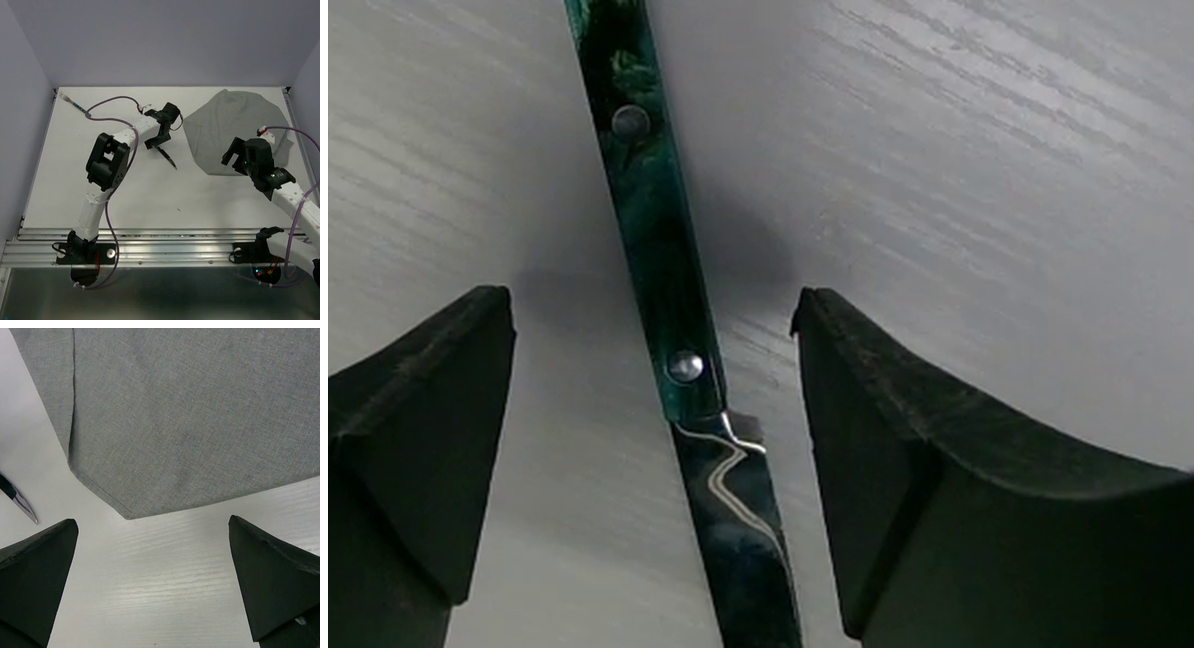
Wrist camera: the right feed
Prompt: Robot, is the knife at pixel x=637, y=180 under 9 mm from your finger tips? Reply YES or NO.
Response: NO

